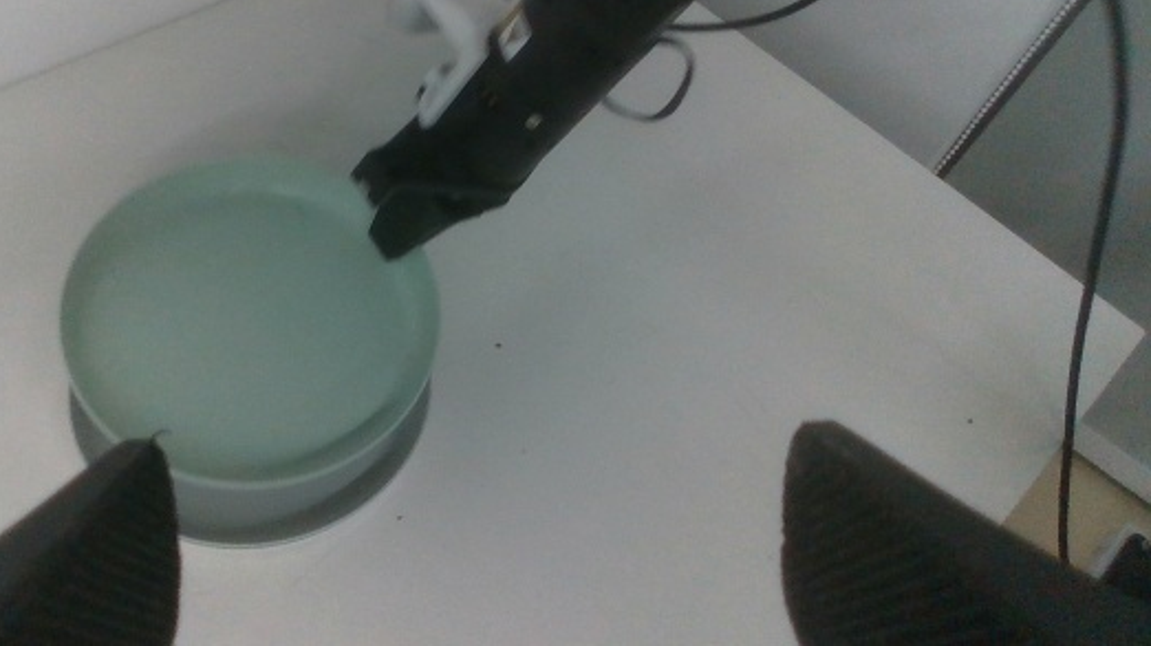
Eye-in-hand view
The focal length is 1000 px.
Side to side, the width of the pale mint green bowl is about 17.4 cm.
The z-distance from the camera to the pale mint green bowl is 49.7 cm.
